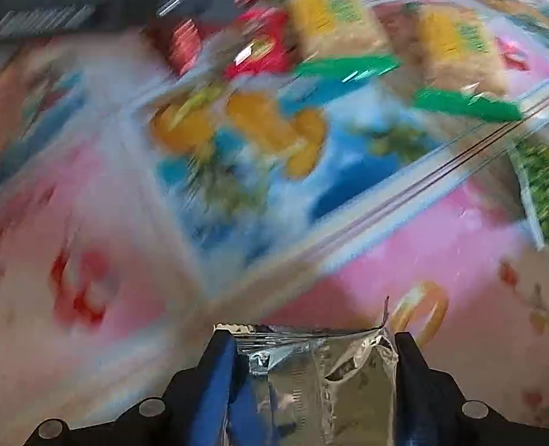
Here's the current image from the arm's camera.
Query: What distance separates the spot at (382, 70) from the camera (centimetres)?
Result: Close to 18.1 cm.
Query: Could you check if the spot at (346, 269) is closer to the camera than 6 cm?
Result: nope
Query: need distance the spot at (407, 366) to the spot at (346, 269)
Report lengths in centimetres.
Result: The distance is about 5.3 cm.
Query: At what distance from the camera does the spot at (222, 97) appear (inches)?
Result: Estimated at 7.6 in.
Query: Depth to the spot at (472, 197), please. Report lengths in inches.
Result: About 5.6 in.
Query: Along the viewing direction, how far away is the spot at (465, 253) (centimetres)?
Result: It's about 13.2 cm away.
